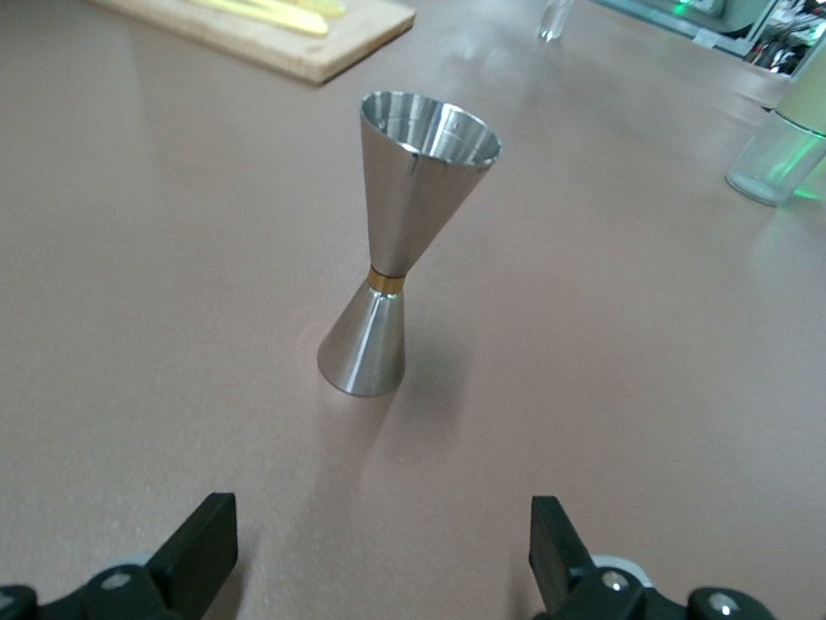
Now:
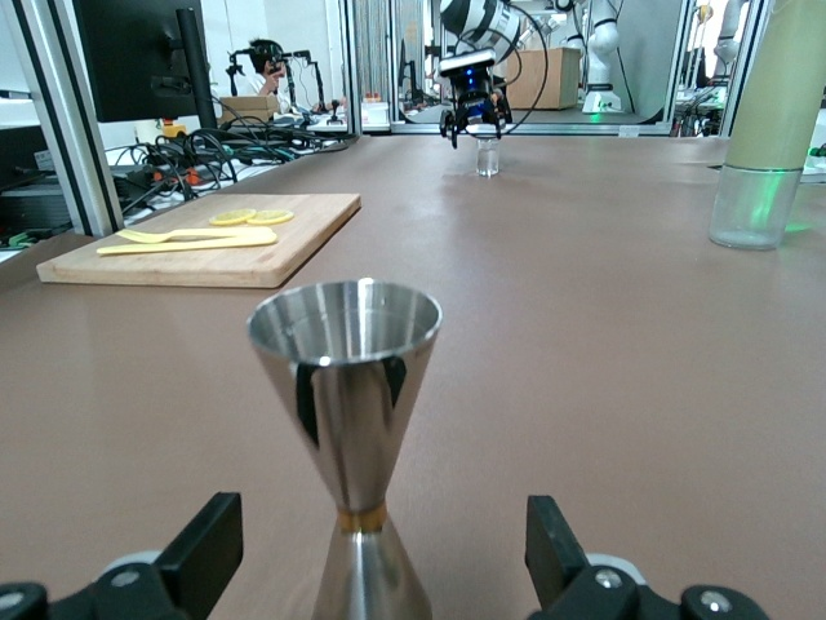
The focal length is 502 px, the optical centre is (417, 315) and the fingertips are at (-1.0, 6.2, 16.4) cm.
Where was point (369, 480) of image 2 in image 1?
[401, 257]
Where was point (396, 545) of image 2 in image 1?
[400, 313]
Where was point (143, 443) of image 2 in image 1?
[193, 185]
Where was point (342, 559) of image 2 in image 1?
[363, 305]
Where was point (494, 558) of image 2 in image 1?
[458, 352]
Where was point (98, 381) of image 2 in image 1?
[148, 117]
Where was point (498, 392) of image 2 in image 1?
[495, 242]
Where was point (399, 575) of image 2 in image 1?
[394, 334]
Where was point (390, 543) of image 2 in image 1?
[397, 309]
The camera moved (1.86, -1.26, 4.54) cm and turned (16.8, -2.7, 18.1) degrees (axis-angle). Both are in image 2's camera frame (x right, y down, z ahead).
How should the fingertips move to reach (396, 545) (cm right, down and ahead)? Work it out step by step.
In image 1: (400, 313)
Lens distortion: small
Without the rotation = (400, 313) rotated by (-16.8, 2.7, -18.1) degrees = (447, 464)
Parallax in y = 464 - 545 = -81 px
Pixels from centre = 464 - 315 = 149 px
Depth = (focal length × move down - pixels from centre × move ahead) / parallax = (502 × (-1.26) - 149 × 4.54) / (-81) = (-632.52 - 676.46) / (-81) = -1308.98 / (-81) = 16.2 cm
Right of the camera = (x - centre x) × depth / focal length = (396 - 417) × 16.2 / 502 = -0.7 cm
Down from the camera = (y - centre y) × depth / focal length = (545 - 315) × 16.2 / 502 = 7.4 cm
Offset = (right, down, depth) - fingertips = (-0.7, 7.4, 16.2) - (-1.0, 6.2, 16.4) = (0.3, 1.2, -0.2) cm
Is that point where the fingertips would close? maybe
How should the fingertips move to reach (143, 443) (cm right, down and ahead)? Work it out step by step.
In image 1: (193, 185)
Lens distortion: small
Without the rotation = (193, 185) rotated by (-16.8, 2.7, -18.1) degrees = (218, 403)
Parallax in x = 218 - 143 = 75 px
Pixels from centre = 218 - 417 = -199 px
Depth = (focal length × move right - pixels from centre × move ahead) / parallax = (502 × 1.86 - (-199) × 4.54) / 75 = (933.72 - (-903.46)) / 75 = 1837.18 / 75 = 24.5 cm
Right of the camera = (x - centre x) × depth / focal length = (143 - 417) × 24.5 / 502 = -13.4 cm
Down from the camera = (y - centre y) × depth / focal length = (443 - 315) × 24.5 / 502 = 6.2 cm
Offset = (right, down, depth) - fingertips = (-13.4, 6.2, 24.5) - (-1.0, 6.2, 16.4) = (-12.4, 0.0, 8.1) cm
Is that point where the fingertips would close? no
